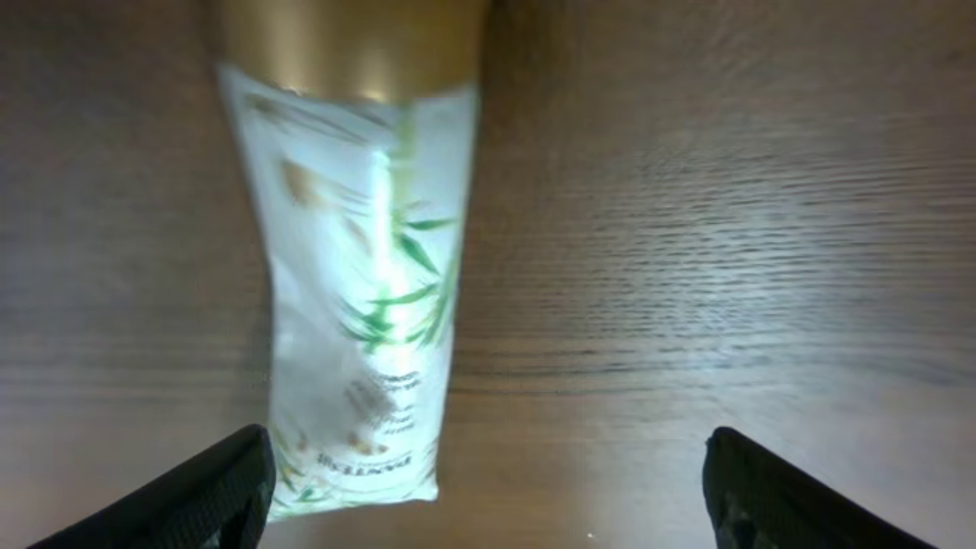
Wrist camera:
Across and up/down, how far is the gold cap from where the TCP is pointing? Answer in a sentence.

Translate 0.025 m to the left and 0.070 m up.

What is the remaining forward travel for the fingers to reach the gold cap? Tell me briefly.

0.057 m or so.

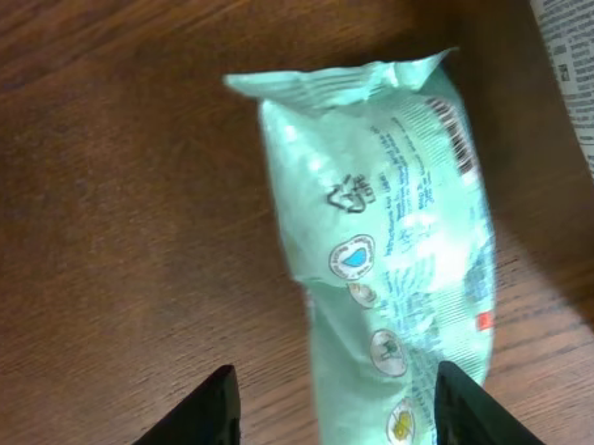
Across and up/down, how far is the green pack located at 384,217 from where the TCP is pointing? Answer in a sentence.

Translate 0.011 m to the right and 0.032 m up.

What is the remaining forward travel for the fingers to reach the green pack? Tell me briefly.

0.022 m or so.

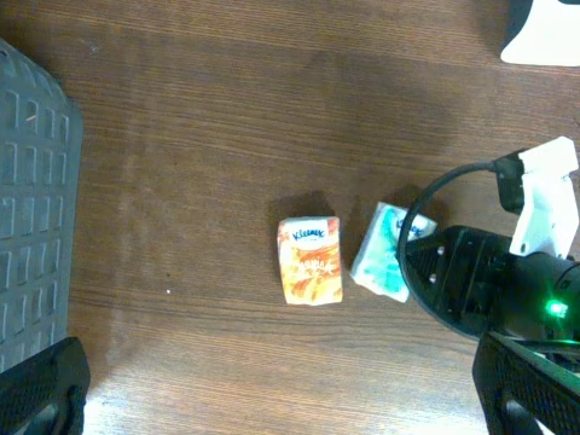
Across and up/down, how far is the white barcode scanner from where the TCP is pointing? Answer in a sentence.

Translate 0.221 m to the right and 0.070 m up.

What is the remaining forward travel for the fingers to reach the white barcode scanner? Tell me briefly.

0.266 m or so.

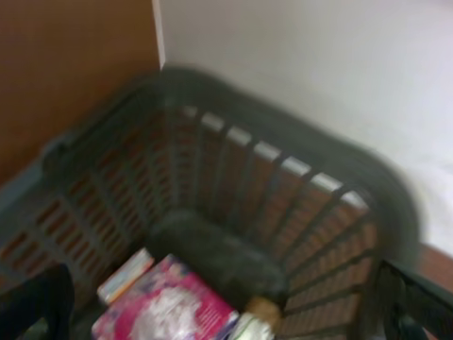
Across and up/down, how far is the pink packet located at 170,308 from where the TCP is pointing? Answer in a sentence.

Translate 0.069 m to the left and 0.242 m down.

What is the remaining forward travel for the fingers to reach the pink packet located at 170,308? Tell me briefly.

0.190 m or so.

